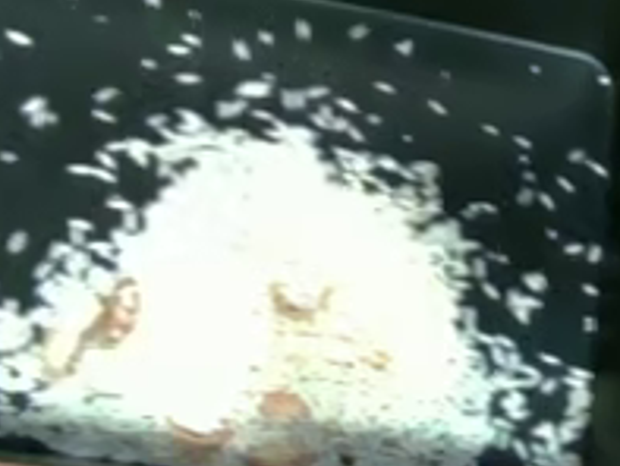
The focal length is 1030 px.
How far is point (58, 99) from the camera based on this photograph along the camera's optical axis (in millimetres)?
358

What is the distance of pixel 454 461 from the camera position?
31.7 centimetres

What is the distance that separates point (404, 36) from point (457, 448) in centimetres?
14.6

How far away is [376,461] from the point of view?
1.035 ft

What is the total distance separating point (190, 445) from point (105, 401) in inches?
1.12

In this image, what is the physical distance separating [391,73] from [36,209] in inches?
4.81

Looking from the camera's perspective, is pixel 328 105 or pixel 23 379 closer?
pixel 23 379

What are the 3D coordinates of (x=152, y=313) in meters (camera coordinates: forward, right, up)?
(0.332, -0.045, -0.024)

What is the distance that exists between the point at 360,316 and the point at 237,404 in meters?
0.046

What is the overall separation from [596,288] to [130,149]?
0.159 m

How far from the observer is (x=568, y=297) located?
33.4cm

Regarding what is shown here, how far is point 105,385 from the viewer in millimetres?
325

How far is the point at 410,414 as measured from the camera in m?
0.320

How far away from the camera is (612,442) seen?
12.04 inches

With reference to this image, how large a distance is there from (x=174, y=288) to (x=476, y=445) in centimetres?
10.5

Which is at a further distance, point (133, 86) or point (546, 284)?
point (133, 86)

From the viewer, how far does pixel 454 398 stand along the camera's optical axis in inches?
12.69

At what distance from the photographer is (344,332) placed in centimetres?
32.8

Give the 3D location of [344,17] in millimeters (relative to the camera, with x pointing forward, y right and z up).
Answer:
(369, 13, 76)

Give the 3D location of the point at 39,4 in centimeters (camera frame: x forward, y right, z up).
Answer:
(37.0, -8.7, 7.6)
